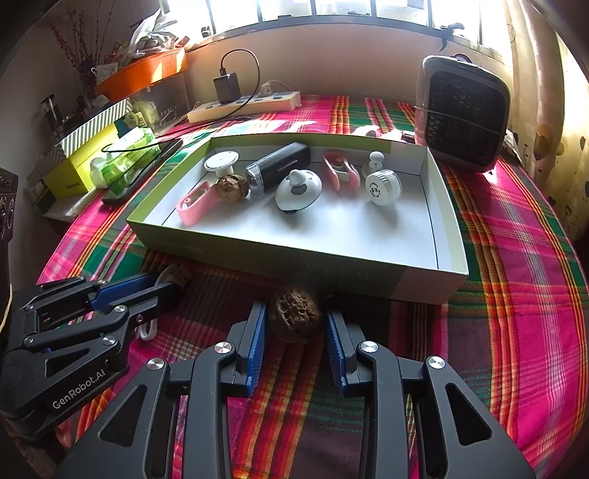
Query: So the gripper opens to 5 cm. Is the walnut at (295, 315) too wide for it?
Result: no
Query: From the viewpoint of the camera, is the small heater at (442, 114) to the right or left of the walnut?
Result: right
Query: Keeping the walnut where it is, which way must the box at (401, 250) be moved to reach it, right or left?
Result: left
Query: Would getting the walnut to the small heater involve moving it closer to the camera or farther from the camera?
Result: farther
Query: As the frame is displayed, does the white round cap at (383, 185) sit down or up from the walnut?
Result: up
